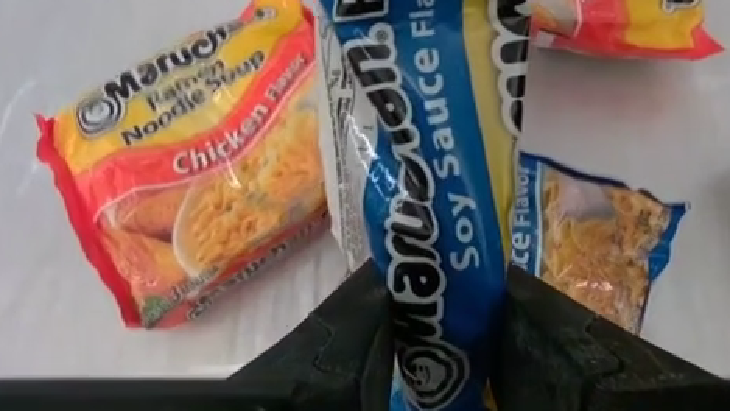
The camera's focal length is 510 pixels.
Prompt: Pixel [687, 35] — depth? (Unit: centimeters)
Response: 20.6cm

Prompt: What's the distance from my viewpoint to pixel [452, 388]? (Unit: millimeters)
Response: 89mm

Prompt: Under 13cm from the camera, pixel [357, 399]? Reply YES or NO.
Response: YES

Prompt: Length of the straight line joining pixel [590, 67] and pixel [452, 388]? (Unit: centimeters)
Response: 20.4cm

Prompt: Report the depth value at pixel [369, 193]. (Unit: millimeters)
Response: 81mm

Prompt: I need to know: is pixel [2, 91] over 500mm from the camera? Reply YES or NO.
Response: NO

